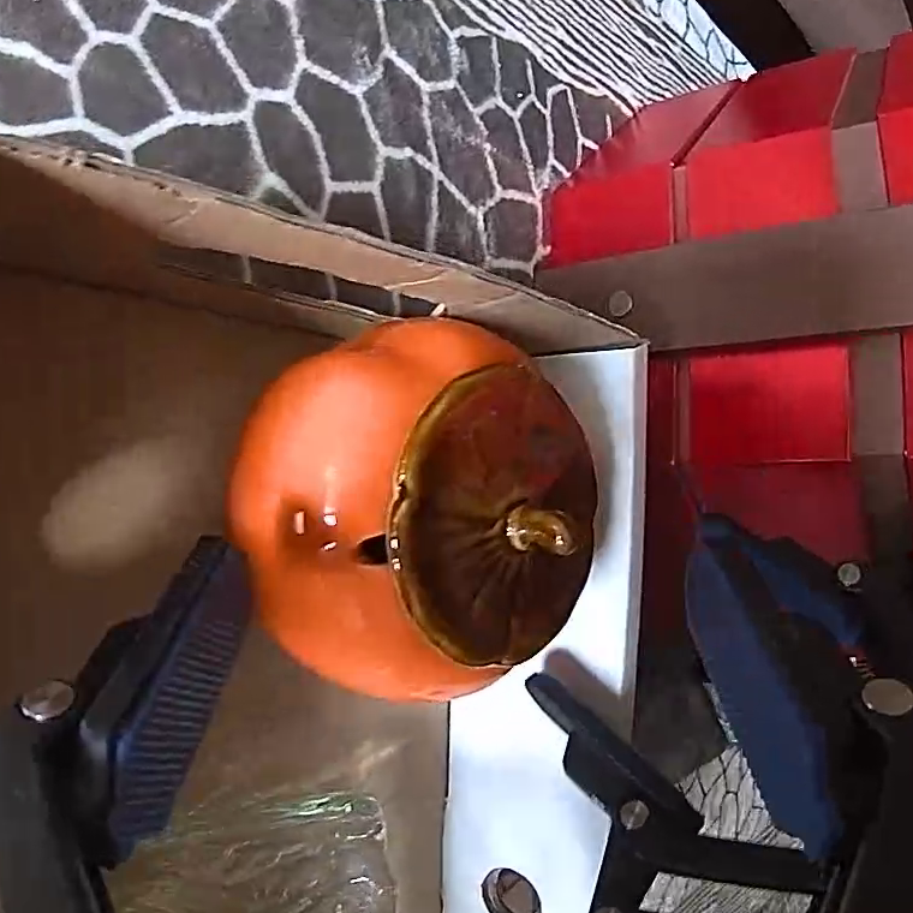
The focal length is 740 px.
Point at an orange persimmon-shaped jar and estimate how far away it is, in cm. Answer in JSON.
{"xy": [415, 487], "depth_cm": 13.6}
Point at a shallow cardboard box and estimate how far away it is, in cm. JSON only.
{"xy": [75, 351], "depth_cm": 15.0}
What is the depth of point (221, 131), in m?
0.185
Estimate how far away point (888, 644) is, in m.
0.162
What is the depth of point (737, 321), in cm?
21.7
